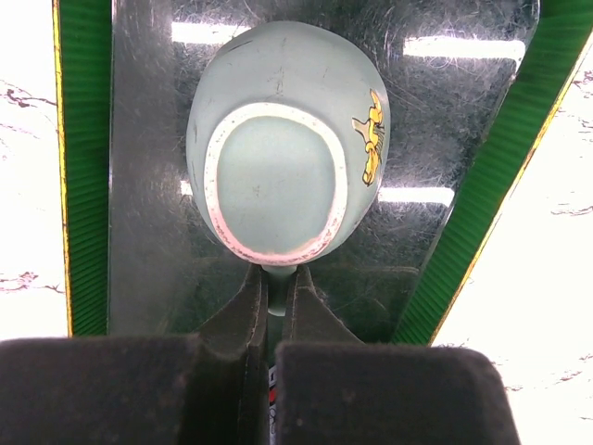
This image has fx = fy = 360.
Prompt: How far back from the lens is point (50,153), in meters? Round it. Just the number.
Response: 0.17

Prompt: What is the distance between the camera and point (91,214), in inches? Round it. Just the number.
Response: 7

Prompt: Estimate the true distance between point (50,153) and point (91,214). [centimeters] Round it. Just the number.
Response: 3

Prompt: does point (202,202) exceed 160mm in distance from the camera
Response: no

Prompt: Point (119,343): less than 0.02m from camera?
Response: no

